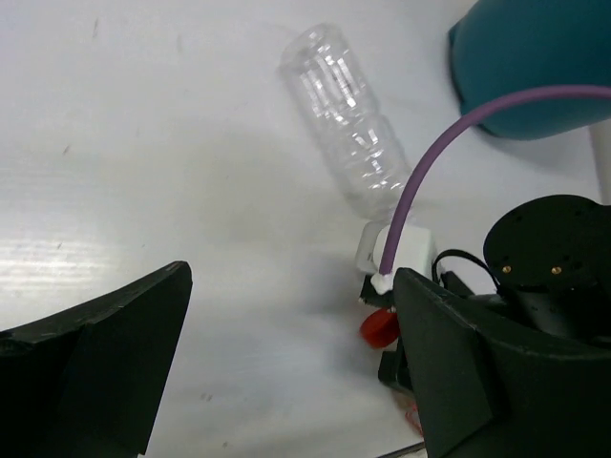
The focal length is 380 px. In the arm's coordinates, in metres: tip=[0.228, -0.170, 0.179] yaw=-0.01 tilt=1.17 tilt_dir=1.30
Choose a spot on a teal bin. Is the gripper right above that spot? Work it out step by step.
Teal bin: pixel (516, 45)
Where the gripper would land: (185, 292)
Offset right in the picture ≈ 0.299 m
Offset up in the picture ≈ 0.266 m
Picture right, in the arm's axes = (cos(yaw), sin(yaw)) = (cos(-0.01), sin(-0.01)) = (1.000, -0.010)
Picture up, in the arm's axes = (-sin(yaw), cos(yaw)) = (0.010, 1.000)
Move = offset right * picture right + offset up * picture up = 0.299 * (1.000, -0.010) + 0.266 * (0.010, 1.000) = (0.302, 0.263) m
Target = tip + move = (0.228, -0.170) + (0.302, 0.263) = (0.530, 0.093) m
Length of the move = sqrt(0.302^2 + 0.263^2) = 0.400 m
Lined up (within 0.02 m)? 0.400 >= 0.02, so no
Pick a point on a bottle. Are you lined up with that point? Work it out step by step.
Bottle: pixel (321, 72)
Where the gripper would land: (185, 292)
Offset right in the picture ≈ 0.112 m
Offset up in the picture ≈ 0.221 m
Picture right, in the arm's axes = (cos(yaw), sin(yaw)) = (cos(-0.01), sin(-0.01)) = (1.000, -0.010)
Picture up, in the arm's axes = (-sin(yaw), cos(yaw)) = (0.010, 1.000)
Move = offset right * picture right + offset up * picture up = 0.112 * (1.000, -0.010) + 0.221 * (0.010, 1.000) = (0.114, 0.220) m
Target = tip + move = (0.228, -0.170) + (0.114, 0.220) = (0.342, 0.050) m
Length of the move = sqrt(0.114^2 + 0.220^2) = 0.248 m
Lined up (within 0.02 m)? 0.248 >= 0.02, so no
